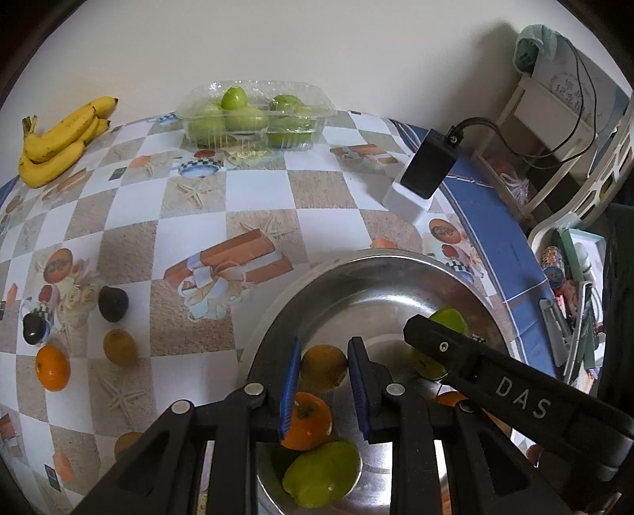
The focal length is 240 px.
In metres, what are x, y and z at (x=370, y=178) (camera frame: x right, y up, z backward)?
(0.060, 0.123, -0.278)

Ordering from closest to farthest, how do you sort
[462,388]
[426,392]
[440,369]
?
[462,388]
[440,369]
[426,392]

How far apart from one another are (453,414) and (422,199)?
0.746 feet

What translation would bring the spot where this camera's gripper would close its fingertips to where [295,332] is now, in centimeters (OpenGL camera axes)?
(-1.7, -0.1, -2.9)

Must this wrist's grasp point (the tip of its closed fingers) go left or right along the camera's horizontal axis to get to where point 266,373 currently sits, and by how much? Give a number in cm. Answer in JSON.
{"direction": "left", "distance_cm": 2.1}

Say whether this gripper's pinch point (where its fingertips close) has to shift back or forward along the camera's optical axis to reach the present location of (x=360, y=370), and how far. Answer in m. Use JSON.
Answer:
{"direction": "back", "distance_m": 0.039}

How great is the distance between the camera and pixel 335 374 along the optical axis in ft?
0.374

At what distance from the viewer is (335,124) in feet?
1.087

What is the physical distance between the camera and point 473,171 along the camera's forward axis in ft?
1.294

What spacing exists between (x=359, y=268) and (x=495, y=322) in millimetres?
140

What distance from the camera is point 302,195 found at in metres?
0.237

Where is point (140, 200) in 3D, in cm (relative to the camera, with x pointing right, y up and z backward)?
(-18.5, 8.0, -18.8)

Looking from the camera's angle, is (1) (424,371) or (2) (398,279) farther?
(2) (398,279)

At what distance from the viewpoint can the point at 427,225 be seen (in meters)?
0.264

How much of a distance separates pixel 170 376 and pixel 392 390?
144 millimetres

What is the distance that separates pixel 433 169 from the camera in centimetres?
20.5

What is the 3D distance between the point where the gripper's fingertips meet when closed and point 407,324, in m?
0.054

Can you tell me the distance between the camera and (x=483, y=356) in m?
0.066

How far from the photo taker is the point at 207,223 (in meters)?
0.195

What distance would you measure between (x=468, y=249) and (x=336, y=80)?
0.345 metres

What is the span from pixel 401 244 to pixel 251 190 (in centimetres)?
16.1

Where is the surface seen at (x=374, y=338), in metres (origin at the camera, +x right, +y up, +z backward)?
(0.041, -0.046, -0.182)

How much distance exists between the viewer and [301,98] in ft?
0.958

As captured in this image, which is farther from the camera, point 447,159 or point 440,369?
point 447,159

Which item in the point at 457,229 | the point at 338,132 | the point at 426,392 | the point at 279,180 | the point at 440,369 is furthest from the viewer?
the point at 338,132

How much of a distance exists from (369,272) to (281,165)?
16.3 centimetres

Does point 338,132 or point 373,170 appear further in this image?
point 338,132
